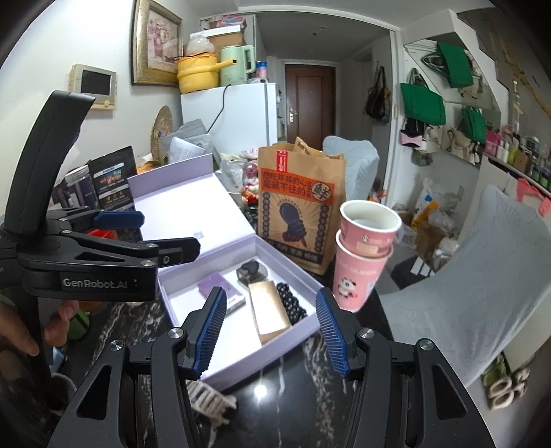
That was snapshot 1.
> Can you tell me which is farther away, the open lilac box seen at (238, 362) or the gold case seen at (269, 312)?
The gold case is further.
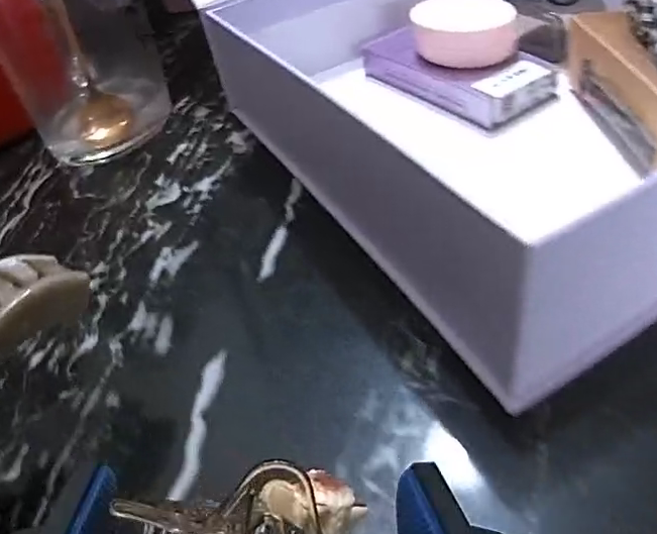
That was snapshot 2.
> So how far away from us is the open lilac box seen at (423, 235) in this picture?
Around 169 millimeters.
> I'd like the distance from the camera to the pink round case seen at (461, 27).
The pink round case seen at (461, 27) sits about 254 millimeters away.
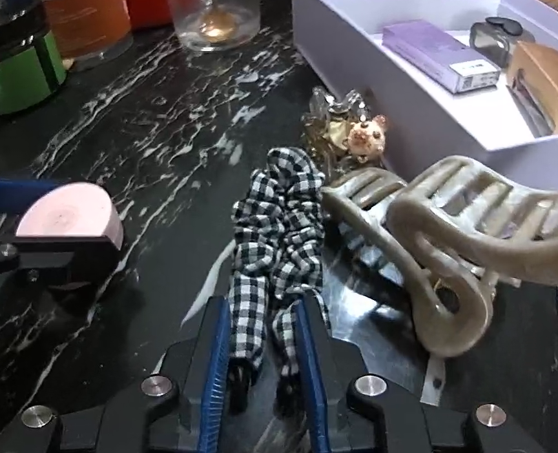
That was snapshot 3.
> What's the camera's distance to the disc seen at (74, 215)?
Somewhere near 153 millimeters.
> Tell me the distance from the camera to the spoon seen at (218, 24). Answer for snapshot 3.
The depth is 276 millimeters.
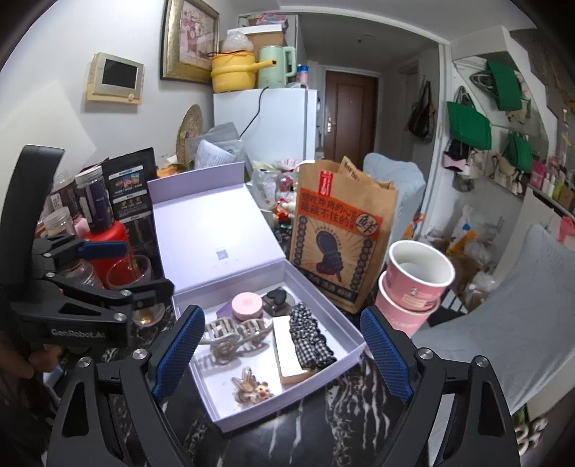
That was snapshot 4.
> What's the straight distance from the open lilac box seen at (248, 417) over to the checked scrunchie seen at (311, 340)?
Looks like 129 millimeters.
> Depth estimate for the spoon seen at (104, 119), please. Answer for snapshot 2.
Depth: 285 millimeters.
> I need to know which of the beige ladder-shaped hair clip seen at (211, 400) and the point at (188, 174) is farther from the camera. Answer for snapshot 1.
The point at (188, 174) is deeper.
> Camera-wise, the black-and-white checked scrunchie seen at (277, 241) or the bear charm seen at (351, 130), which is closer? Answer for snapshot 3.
Going with the black-and-white checked scrunchie.
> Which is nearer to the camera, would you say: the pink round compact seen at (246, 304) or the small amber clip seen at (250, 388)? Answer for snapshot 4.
Pretty sure it's the small amber clip.
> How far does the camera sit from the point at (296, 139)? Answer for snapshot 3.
Its depth is about 218 millimeters.
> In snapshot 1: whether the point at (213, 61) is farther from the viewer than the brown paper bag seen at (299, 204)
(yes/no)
yes
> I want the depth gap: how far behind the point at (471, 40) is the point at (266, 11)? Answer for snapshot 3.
Around 70 millimeters, I think.
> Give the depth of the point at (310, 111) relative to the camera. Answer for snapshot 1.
3304 millimeters.
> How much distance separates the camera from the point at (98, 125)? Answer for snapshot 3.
The point at (98, 125) sits about 237 millimeters away.
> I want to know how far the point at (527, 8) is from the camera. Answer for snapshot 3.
Estimated at 274 millimeters.
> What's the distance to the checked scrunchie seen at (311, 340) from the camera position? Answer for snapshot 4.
The checked scrunchie seen at (311, 340) sits about 267 millimeters away.
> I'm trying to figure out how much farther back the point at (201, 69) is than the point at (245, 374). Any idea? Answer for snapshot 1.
Around 529 millimeters deeper.
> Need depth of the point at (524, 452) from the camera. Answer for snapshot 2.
About 154 millimeters.
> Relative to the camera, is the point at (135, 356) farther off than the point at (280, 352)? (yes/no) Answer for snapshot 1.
no
